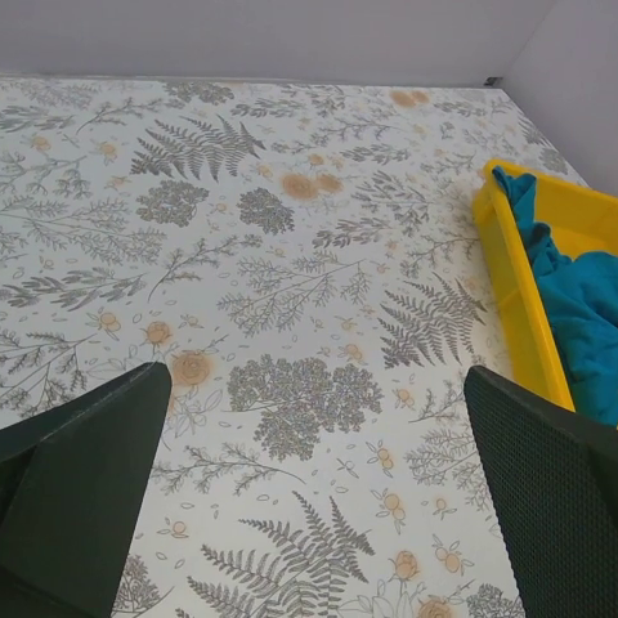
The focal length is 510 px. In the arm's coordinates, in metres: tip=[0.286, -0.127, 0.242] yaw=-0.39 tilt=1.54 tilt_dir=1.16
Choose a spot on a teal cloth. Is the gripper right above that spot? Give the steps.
Teal cloth: at (616, 340)
Going straight down, the gripper lands at: (194, 546)
Gap right in the image ~ 0.351 m
Gap up in the image ~ 0.188 m
Image right, in the arm's axes = (cos(yaw), sin(yaw)) = (cos(-0.39), sin(-0.39)) = (0.925, -0.380)
Image up, in the arm's axes = (-sin(yaw), cos(yaw)) = (0.380, 0.925)
Move = gap right * image right + gap up * image up = 0.351 * (0.925, -0.380) + 0.188 * (0.380, 0.925) = (0.396, 0.041) m
Target = tip + move = (0.286, -0.127) + (0.396, 0.041) = (0.682, -0.086) m
Length of the move = sqrt(0.396**2 + 0.041**2) = 0.398 m
Lined up (within 0.02 m)? 0.398 >= 0.02, so no
